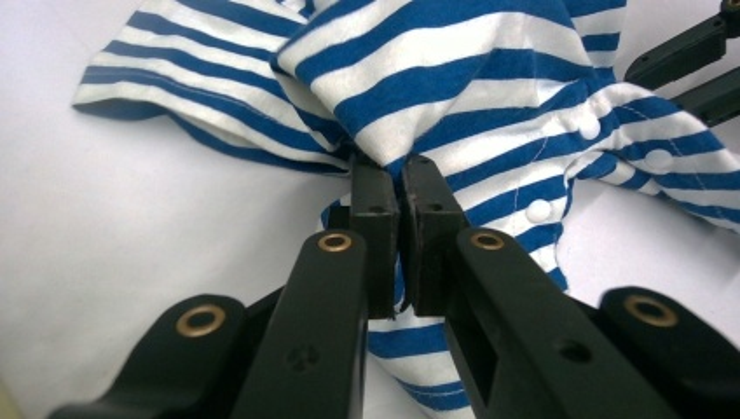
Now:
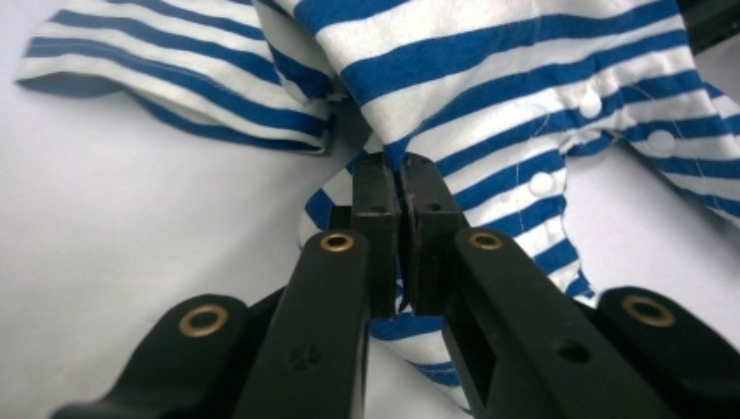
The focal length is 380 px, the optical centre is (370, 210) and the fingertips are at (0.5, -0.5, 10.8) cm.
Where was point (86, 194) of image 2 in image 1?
[129, 210]
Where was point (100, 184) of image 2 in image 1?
[142, 200]
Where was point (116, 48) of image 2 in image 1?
[163, 76]
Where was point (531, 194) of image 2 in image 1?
[528, 221]
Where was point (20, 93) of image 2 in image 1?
[76, 116]
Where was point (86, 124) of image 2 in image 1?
[133, 145]
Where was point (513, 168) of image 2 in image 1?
[512, 193]
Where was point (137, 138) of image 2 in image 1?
[177, 159]
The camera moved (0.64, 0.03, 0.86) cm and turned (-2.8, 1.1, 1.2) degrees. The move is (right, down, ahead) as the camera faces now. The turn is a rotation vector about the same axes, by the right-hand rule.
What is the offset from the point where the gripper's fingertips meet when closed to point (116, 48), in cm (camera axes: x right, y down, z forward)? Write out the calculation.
Same point in image 1: (163, 76)
Lens distortion: small
Corrected for the turn = (163, 76) rotated by (2.8, -1.1, -1.2) degrees = (146, 58)
Disparity in x = 146 - 116 = 30 px
Pixels from centre = 146 - 370 = -224 px
Depth = (focal length · move right - pixels from centre · move ahead) / disparity = (380 · 0.64 - (-224) · 0.86) / 30 = (243.2 - (-192.64)) / 30 = 435.84 / 30 = 14.5 cm
Right of the camera ≈ -9.8 cm
Down from the camera ≈ -6.3 cm
From the fingertips = (right, down, depth) - fingertips = (-9.8, -6.3, 14.5) - (0.5, -0.5, 10.8) = (-10.3, -5.8, 3.7) cm
Would the fingertips close on that exact spot? no
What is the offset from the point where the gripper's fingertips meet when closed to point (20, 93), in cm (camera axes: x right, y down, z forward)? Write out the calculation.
Same point in image 1: (76, 116)
Lens distortion: small
Corrected for the turn = (76, 116) rotated by (2.8, -1.1, -1.2) degrees = (58, 101)
Disparity in x = 58 - 20 = 38 px
Pixels from centre = 58 - 370 = -312 px
Depth = (focal length · move right - pixels from centre · move ahead) / disparity = (380 · 0.64 - (-312) · 0.86) / 38 = (243.2 - (-268.32)) / 38 = 511.52 / 38 = 13.5 cm
Right of the camera ≈ -12.6 cm
Down from the camera ≈ -4.2 cm
From the fingertips = (right, down, depth) - fingertips = (-12.6, -4.2, 13.5) - (0.5, -0.5, 10.8) = (-13.1, -3.7, 2.7) cm
Would the fingertips close on that exact spot? no
